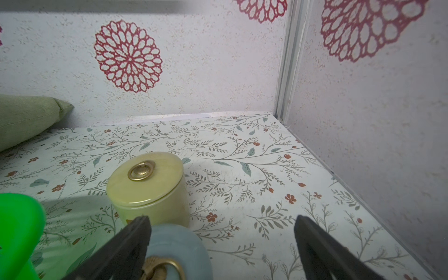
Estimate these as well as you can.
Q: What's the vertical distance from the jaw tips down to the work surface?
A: 12 cm.
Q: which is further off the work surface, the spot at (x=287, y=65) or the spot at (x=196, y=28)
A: The spot at (x=196, y=28).
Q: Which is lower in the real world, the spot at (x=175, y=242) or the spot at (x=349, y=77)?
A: The spot at (x=175, y=242).
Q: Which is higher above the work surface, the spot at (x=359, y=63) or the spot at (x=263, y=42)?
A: The spot at (x=263, y=42).
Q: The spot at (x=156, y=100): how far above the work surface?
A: 5 cm.
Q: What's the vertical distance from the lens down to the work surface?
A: 21 cm.
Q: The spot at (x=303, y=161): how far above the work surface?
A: 0 cm.
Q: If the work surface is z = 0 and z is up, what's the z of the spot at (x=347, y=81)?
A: 13 cm.
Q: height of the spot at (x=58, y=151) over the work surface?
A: 0 cm.
